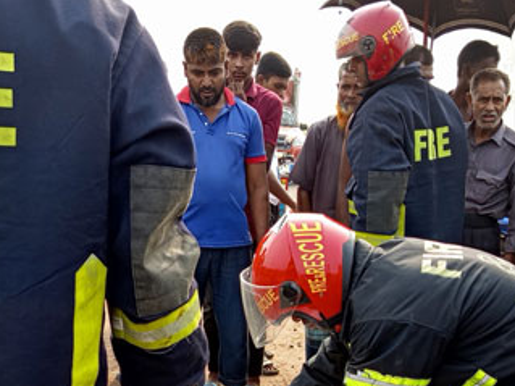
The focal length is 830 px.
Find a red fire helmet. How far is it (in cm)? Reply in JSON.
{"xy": [296, 275], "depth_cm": 180.1}
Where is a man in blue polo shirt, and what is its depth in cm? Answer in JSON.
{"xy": [223, 202], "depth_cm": 305.1}
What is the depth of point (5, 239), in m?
1.159
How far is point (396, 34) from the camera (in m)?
2.674
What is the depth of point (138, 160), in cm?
123.2
